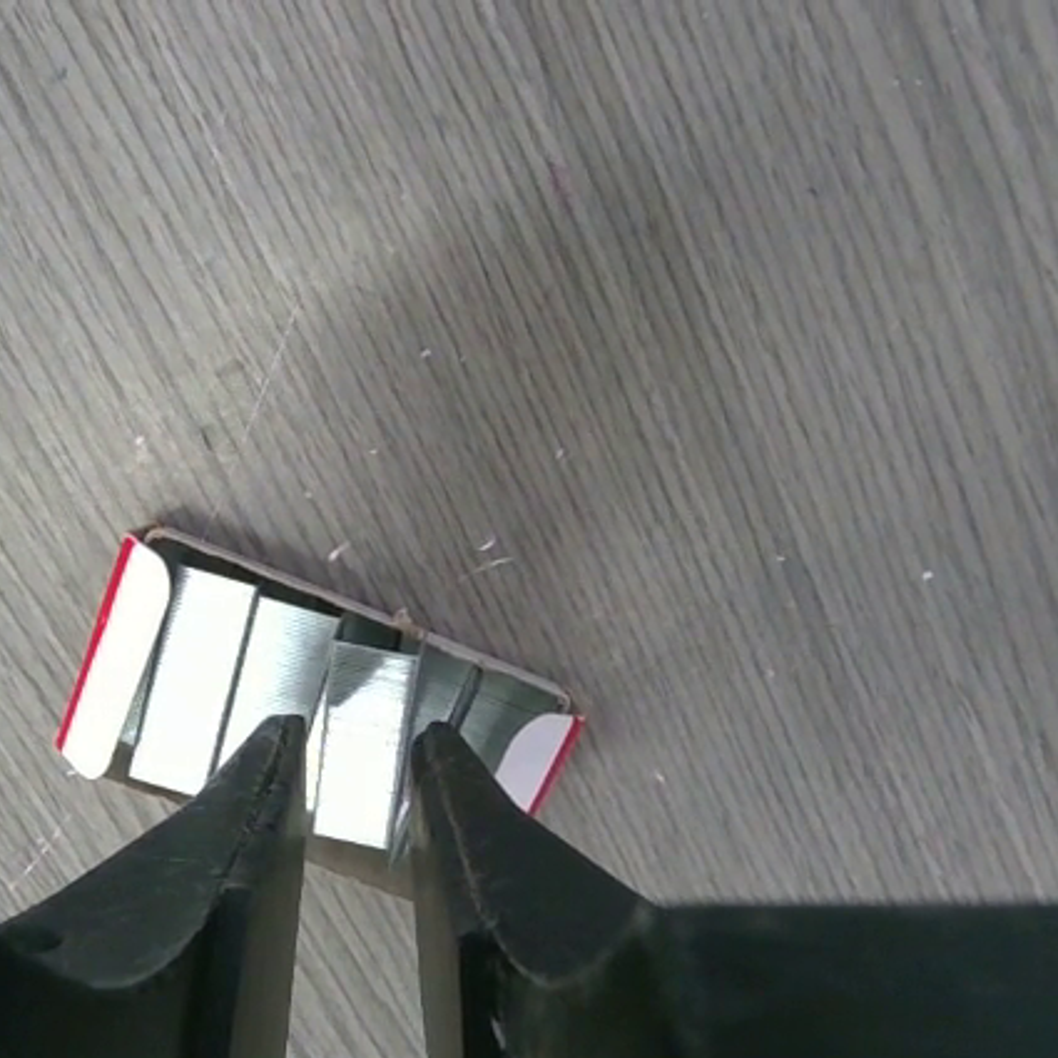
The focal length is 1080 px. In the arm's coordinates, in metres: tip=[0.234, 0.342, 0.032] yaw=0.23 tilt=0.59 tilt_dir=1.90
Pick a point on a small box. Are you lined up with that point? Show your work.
Small box: at (227, 646)
Where the gripper would land: (357, 710)
Gap right in the image ≈ -0.018 m
Gap up in the image ≈ 0.009 m
Image right, in the arm's axes = (cos(yaw), sin(yaw)) = (cos(0.23), sin(0.23)) = (0.974, 0.228)
Image up, in the arm's axes = (-sin(yaw), cos(yaw)) = (-0.228, 0.974)
Move = gap right × image right + gap up × image up = -0.018 × (0.974, 0.228) + 0.009 × (-0.228, 0.974) = (-0.020, 0.005) m
Goal = tip + move = (0.234, 0.342) + (-0.020, 0.005) = (0.214, 0.347) m
Distance to move = √((-0.020)² + 0.005²) = 0.021 m
Lined up (within 0.02 m)? 0.021 ≥ 0.02, so no
